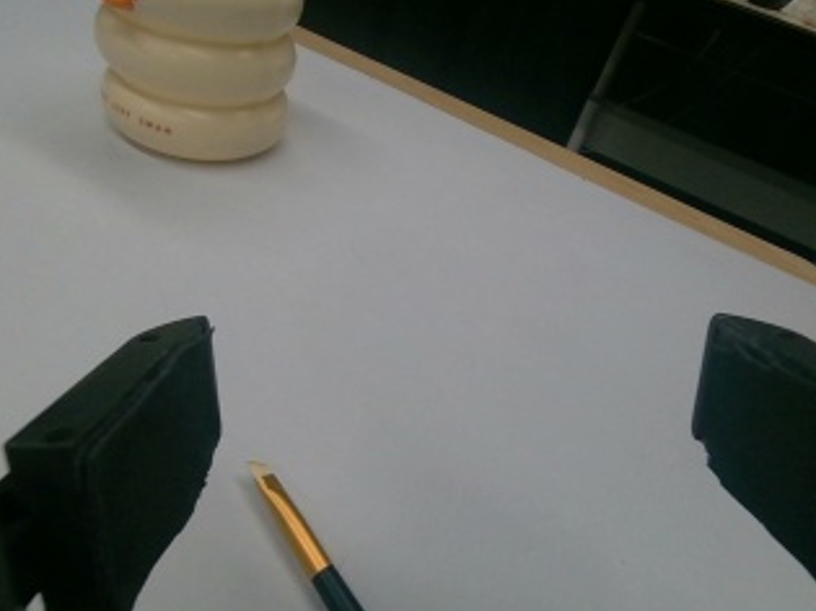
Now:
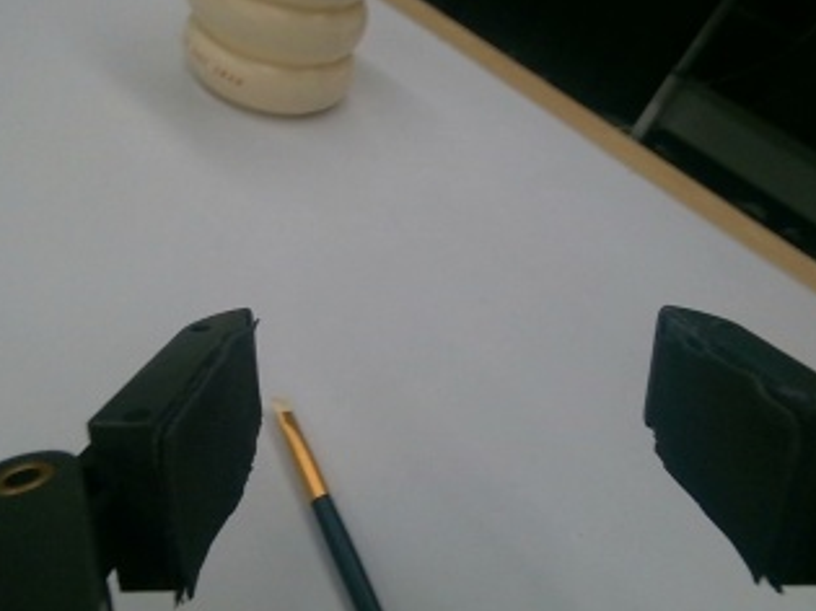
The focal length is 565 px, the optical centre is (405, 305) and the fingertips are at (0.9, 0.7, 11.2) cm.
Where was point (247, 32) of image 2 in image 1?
[170, 76]
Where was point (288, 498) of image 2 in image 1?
[283, 574]
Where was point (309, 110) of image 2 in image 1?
[247, 153]
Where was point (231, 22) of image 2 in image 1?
[151, 68]
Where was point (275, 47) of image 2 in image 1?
[203, 90]
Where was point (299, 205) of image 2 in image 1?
[249, 249]
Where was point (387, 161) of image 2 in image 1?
[338, 196]
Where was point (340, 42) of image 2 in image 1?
[271, 79]
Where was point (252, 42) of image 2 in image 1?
[177, 87]
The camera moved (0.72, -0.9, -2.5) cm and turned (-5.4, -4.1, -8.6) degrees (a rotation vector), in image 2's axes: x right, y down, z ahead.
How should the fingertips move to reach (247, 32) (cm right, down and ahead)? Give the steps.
Match in image 1: (170, 76)
Lens distortion: small
With the camera's turn undone = (170, 76) rotated by (5.4, 4.1, 8.6) degrees = (248, -13)
Parallax in y = -13 - 32 = -45 px
Pixels from centre = -13 - 305 = -318 px
Depth = (focal length × move down - pixels from centre × move ahead) / parallax = (565 × (-0.9) - (-318) × (-2.5)) / (-45) = (-508.5 - 795) / (-45) = -1303.5 / (-45) = 29.0 cm
Right of the camera = (x - centre x) × depth / focal length = (247 - 405) × 29.0 / 565 = -8.1 cm
Down from the camera = (y - centre y) × depth / focal length = (32 - 305) × 29.0 / 565 = -14.0 cm
From the fingertips = (right, down, depth) - fingertips = (-8.1, -14.0, 29.0) - (0.9, 0.7, 11.2) = (-9.0, -14.7, 17.8) cm
If I closed now, would that point be between the fingertips? no
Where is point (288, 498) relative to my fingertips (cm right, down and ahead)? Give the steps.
Match in image 1: (283, 574)
Lens distortion: small
With the camera's turn undone = (283, 574) rotated by (5.4, 4.1, 8.6) degrees = (296, 491)
Parallax in x = 296 - 288 = 8 px, too small to triangulate
Depth ≈ 19.2 cm
Right of the camera = (x - centre x) × depth / focal length = (288 - 405) × 19.2 / 565 = -4.0 cm
Down from the camera = (y - centre y) × depth / focal length = (498 - 305) × 19.2 / 565 = 6.6 cm
From the fingertips = (right, down, depth) - fingertips = (-4.0, 6.6, 19.2) - (0.9, 0.7, 11.2) = (-4.9, 5.9, 8.0) cm
If I closed now, would that point be between the fingertips? no
